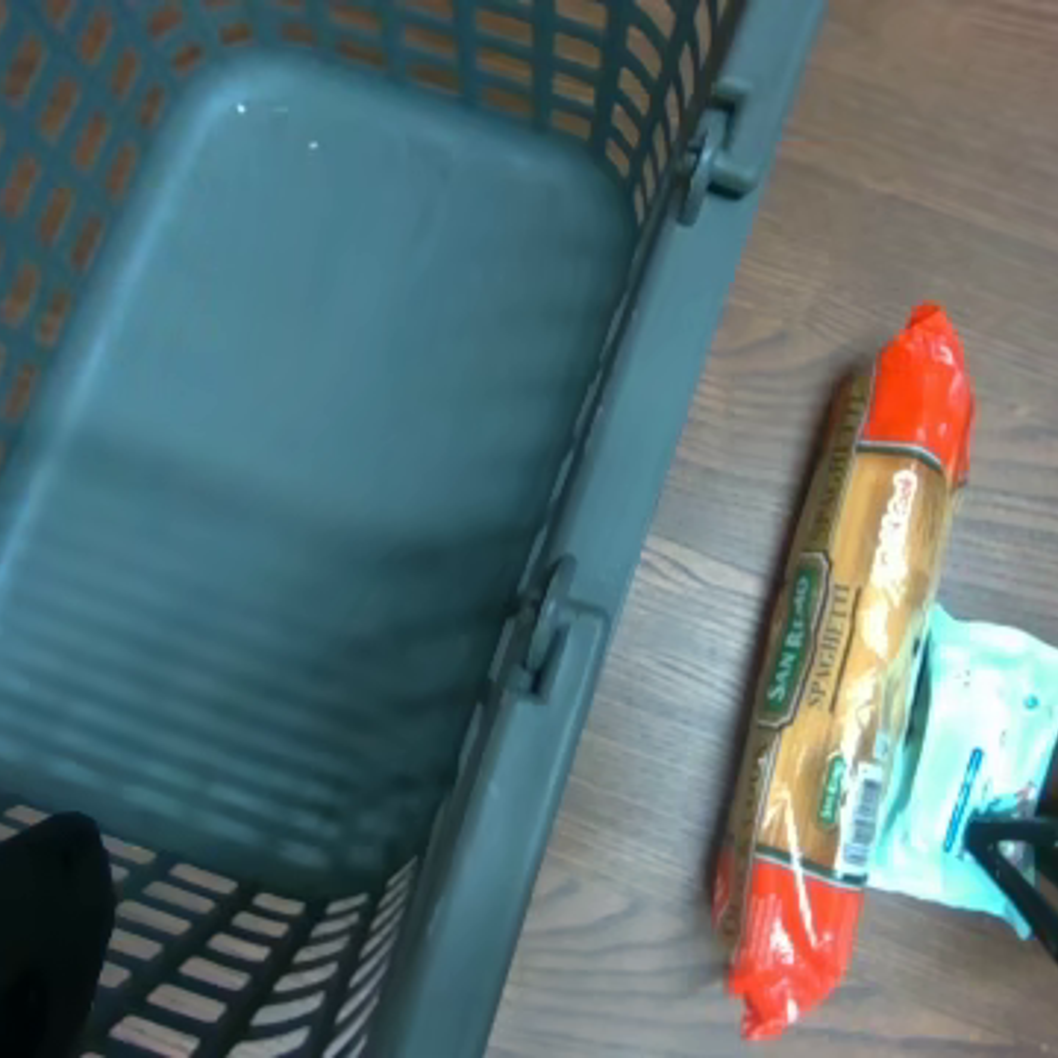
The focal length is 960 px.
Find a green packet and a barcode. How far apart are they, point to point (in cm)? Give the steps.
Green packet: pixel (1000, 689), depth ≈ 42.3 cm
Barcode: pixel (871, 780), depth ≈ 39.0 cm
Difference in the image plane ≈ 7.4 cm
Depth difference = 42.3 - 39.0 = 3.3 cm
Total distance = sqrt(difference in the image plane^2 + depth difference^2) = sqrt(7.4^2 + 3.3^2) = 8.1 cm
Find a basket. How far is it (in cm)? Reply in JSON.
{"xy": [192, 304], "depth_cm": 44.1}
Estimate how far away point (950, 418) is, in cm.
41.6
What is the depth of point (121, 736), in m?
0.412
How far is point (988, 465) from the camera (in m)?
0.471
